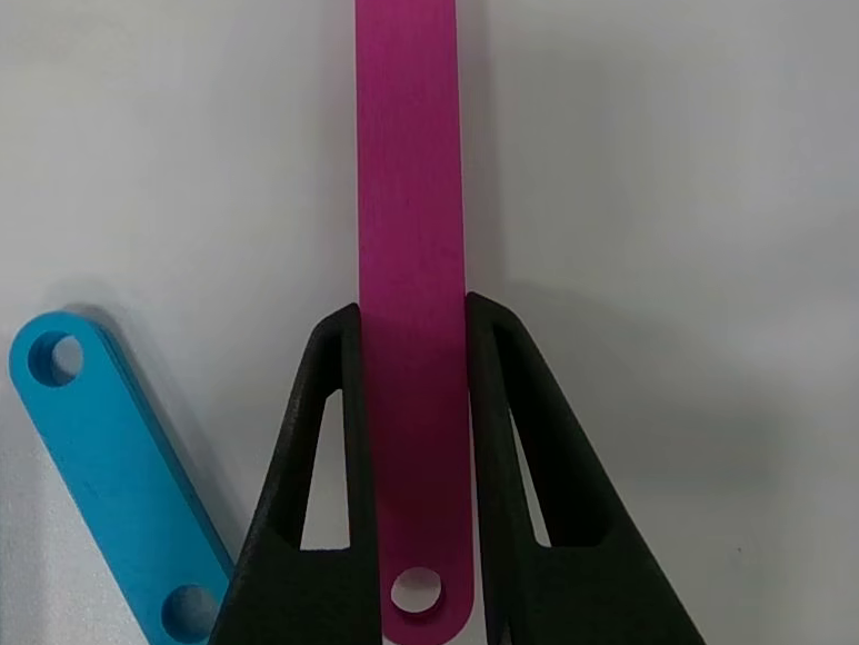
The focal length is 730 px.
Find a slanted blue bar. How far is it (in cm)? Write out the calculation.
Position in the image: (119, 470)
Edges: (94, 538), (192, 487)
Span in pixels = sqrt((192 - 94)**2 + (538 - 487)**2) = 110 px
Actual span ~ 1.9 cm
Depth = focal length * actual span / span in pixels = 730 * 1.9 / 110 = 12.6 cm
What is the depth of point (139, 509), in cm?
12.6
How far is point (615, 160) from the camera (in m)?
0.131
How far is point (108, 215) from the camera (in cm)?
13.8
